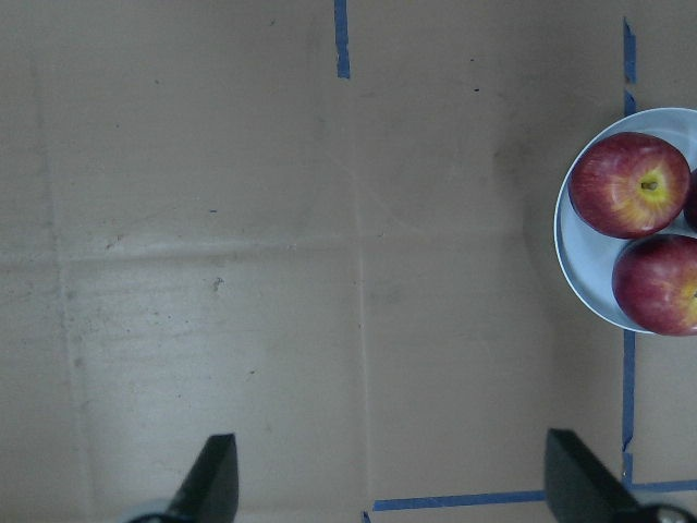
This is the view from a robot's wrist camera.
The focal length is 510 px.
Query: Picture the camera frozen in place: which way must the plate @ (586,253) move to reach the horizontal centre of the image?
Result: left
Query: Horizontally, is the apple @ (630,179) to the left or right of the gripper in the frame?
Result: right
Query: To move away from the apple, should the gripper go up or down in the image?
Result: down
